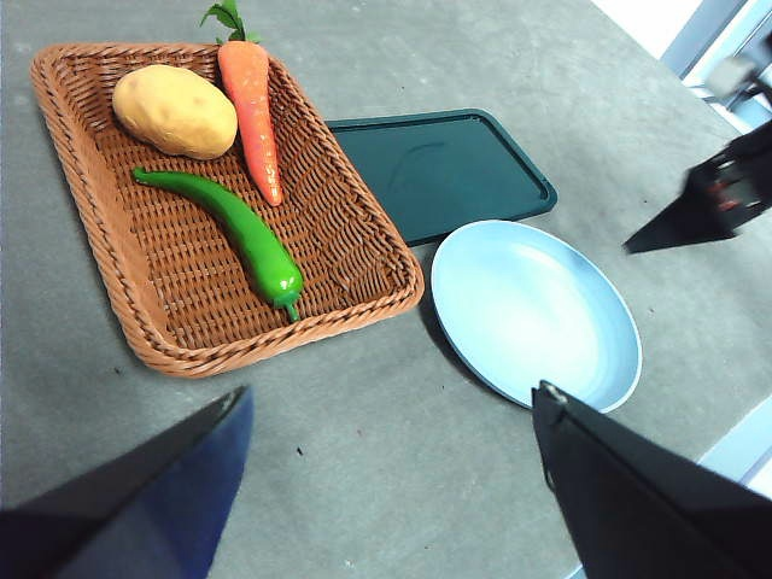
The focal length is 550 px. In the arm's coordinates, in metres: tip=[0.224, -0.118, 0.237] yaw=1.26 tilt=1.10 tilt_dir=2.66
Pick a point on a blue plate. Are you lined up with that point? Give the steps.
Blue plate: at (578, 362)
Going straight down, the gripper lands: below the picture
Gap right in the picture ≈ 0.239 m
Gap up in the picture ≈ 0.199 m
Picture right, in the arm's axes = (cos(yaw), sin(yaw)) = (cos(1.26), sin(1.26)) = (0.306, 0.952)
Picture up, in the arm's axes = (-sin(yaw), cos(yaw)) = (-0.952, 0.306)
Move = gap right · picture right + gap up · picture up = 0.239 · (0.306, 0.952) + 0.199 · (-0.952, 0.306) = (-0.116, 0.288) m
New position = tip + move = (0.224, -0.118) + (-0.116, 0.288) = (0.108, 0.170) m
Length of the move = √((-0.116)² + 0.288²) = 0.310 m
Lined up (within 0.02 m)? 0.310 ≥ 0.02, so no
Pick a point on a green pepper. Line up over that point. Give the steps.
Green pepper: at (234, 226)
Going straight down, the gripper lands: below the picture
Gap right in the picture ≈ -0.064 m
Gap up in the picture ≈ 0.233 m
Picture right, in the arm's axes = (cos(yaw), sin(yaw)) = (cos(1.26), sin(1.26)) = (0.306, 0.952)
Picture up, in the arm's axes = (-sin(yaw), cos(yaw)) = (-0.952, 0.306)
Move = gap right · picture right + gap up · picture up = -0.064 · (0.306, 0.952) + 0.233 · (-0.952, 0.306) = (-0.241, 0.010) m
New position = tip + move = (0.224, -0.118) + (-0.241, 0.010) = (-0.017, -0.108) m
Length of the move = √((-0.241)² + 0.010²) = 0.241 m
Already lined up (within 0.02 m)? 0.241 ≥ 0.02, so no
